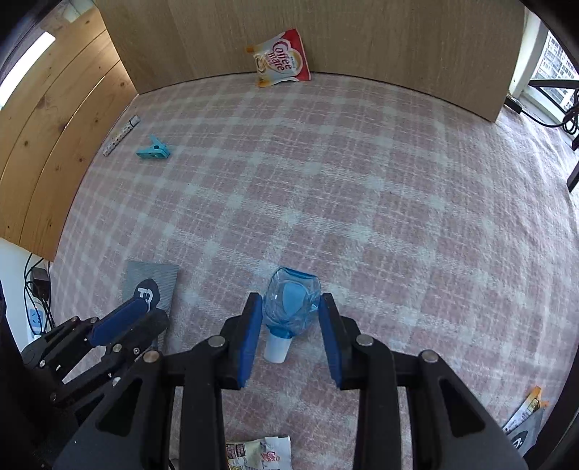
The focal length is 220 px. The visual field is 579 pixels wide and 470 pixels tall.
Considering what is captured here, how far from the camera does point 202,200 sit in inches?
6.53

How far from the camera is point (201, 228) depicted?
15.9 cm

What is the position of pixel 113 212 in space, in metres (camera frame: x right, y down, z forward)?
(-0.203, -0.033, 0.195)

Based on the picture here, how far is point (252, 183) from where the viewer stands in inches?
6.30

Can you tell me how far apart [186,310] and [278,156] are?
0.440ft

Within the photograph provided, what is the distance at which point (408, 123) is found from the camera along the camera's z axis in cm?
14.7

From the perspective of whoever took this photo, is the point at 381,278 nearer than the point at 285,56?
Yes

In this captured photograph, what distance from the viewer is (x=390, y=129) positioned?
0.488ft

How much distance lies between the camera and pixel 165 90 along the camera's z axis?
0.816 ft

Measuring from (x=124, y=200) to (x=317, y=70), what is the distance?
0.826ft

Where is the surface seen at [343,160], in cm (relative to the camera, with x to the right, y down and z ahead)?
(3.8, -5.8, 15.0)

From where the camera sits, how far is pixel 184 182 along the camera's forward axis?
17.6 centimetres

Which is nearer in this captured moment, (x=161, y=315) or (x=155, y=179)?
(x=161, y=315)

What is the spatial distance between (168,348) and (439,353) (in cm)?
19.2

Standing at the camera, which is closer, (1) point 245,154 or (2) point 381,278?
(2) point 381,278

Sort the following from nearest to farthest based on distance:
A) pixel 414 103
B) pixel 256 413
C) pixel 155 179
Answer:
1. pixel 256 413
2. pixel 414 103
3. pixel 155 179

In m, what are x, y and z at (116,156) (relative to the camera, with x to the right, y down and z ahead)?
(-0.248, -0.121, 0.229)

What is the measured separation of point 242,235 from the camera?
0.15 metres

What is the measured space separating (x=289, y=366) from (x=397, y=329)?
0.225 feet

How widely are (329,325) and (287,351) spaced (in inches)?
1.89

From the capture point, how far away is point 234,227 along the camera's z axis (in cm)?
15.3

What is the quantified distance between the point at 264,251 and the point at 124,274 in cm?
14.6

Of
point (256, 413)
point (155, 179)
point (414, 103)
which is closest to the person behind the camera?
point (256, 413)
